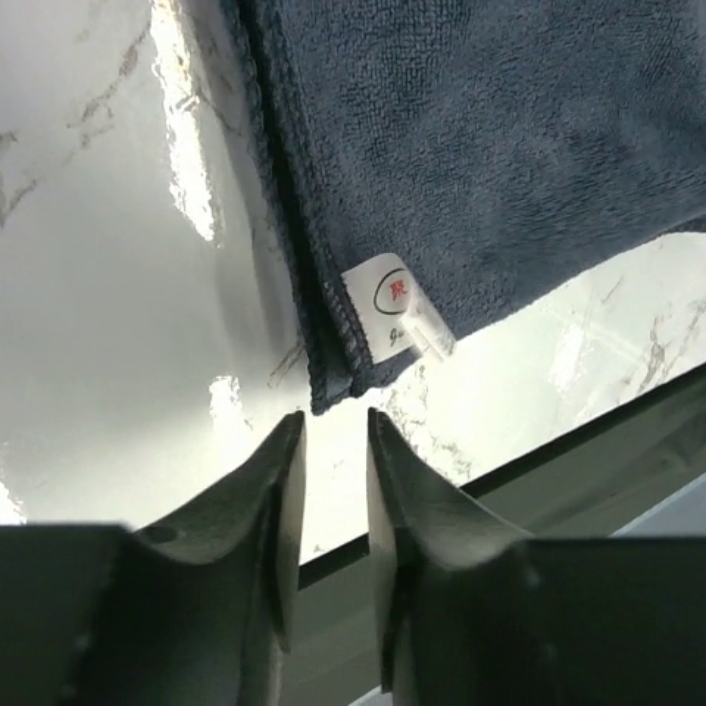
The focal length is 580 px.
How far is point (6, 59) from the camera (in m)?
0.096
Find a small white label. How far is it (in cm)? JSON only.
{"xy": [400, 319], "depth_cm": 14.6}
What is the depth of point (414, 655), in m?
0.067
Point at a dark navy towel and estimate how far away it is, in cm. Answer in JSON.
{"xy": [502, 143], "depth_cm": 14.9}
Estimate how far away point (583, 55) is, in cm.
14.8
